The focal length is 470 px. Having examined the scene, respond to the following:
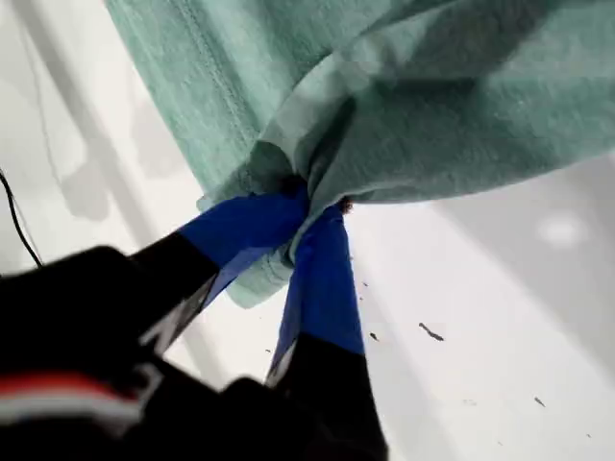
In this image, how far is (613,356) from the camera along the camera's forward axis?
0.505 ft

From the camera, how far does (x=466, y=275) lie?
0.176 meters

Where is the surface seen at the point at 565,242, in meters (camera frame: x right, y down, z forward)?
(0.081, 0.004, 0.148)

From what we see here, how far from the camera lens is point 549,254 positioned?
153 millimetres

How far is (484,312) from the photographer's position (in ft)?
0.584

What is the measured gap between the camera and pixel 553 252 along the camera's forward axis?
0.152 metres

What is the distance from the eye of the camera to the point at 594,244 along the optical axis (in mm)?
142

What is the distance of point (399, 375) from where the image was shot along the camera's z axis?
0.224 m

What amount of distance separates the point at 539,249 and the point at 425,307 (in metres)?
0.056

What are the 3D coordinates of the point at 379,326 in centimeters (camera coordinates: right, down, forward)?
(3.4, 4.4, 21.8)

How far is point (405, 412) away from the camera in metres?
0.234

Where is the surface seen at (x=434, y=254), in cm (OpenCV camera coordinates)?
(5.0, 0.9, 18.1)

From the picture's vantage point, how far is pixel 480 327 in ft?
0.597
